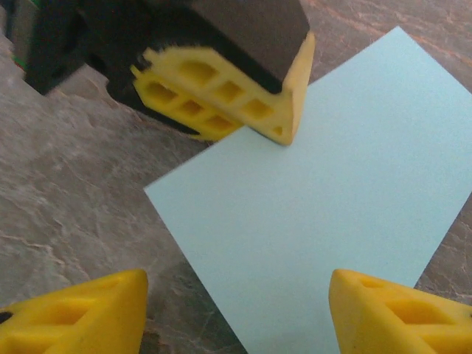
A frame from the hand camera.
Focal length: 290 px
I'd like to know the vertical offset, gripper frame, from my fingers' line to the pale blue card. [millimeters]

Up: 9 mm

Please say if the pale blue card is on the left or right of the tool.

Right

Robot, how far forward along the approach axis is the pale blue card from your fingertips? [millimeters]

44 mm

